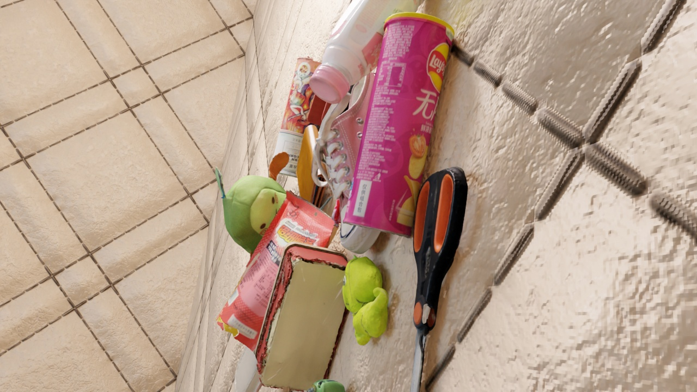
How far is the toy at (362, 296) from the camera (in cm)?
53.2
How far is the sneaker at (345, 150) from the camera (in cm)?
59.5
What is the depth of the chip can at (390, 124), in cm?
50.0
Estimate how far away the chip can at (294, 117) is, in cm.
92.1
